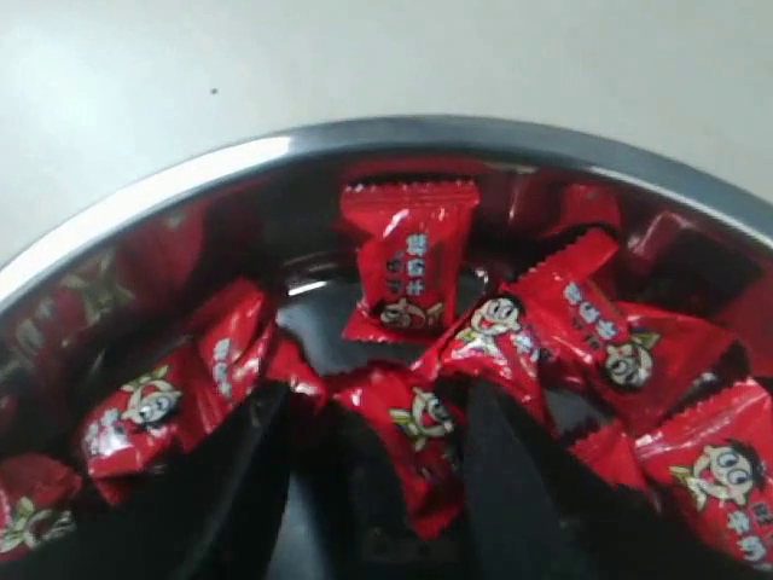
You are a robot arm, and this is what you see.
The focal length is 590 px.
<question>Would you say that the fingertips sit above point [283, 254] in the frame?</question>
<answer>Nope.</answer>
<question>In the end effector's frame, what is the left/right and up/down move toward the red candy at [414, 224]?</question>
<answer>0.3 inches to the right, 1.5 inches up.</answer>
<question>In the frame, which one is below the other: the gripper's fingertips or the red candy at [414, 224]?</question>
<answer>The gripper's fingertips.</answer>
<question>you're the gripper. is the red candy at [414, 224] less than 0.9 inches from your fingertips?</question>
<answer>Nope.</answer>
